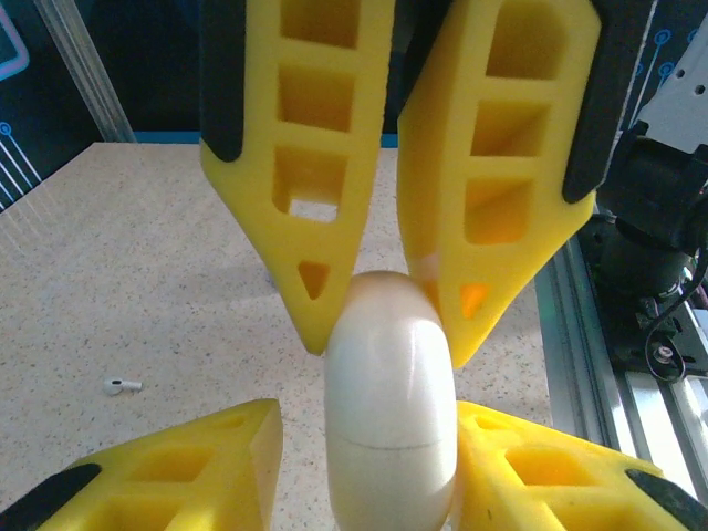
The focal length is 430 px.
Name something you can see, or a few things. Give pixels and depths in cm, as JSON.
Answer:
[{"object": "table", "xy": [133, 277], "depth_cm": 47.5}, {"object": "rail", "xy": [628, 412], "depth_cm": 31.7}]

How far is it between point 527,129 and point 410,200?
2.3 cm

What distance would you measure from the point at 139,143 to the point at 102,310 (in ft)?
1.301

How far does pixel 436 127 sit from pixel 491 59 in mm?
17

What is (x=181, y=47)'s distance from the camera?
2.182 feet

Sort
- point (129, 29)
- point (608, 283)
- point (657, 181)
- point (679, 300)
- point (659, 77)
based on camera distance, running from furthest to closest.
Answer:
point (129, 29)
point (659, 77)
point (608, 283)
point (679, 300)
point (657, 181)

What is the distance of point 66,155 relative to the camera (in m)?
0.701

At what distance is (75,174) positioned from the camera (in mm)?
667

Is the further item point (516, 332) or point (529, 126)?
point (516, 332)

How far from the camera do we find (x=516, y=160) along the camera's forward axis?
6.4 cm

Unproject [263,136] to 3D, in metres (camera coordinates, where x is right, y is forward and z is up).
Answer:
(-0.013, 0.060, 0.018)

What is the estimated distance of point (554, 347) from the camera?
1.225ft

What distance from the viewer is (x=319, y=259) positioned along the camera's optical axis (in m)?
0.066

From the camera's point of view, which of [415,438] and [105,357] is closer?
[415,438]

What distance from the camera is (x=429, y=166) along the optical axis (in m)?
0.069

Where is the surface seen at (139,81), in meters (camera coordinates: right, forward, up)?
(-0.361, 0.719, 0.309)

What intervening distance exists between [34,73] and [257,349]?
0.592 meters

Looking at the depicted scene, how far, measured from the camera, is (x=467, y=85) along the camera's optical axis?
0.197 ft
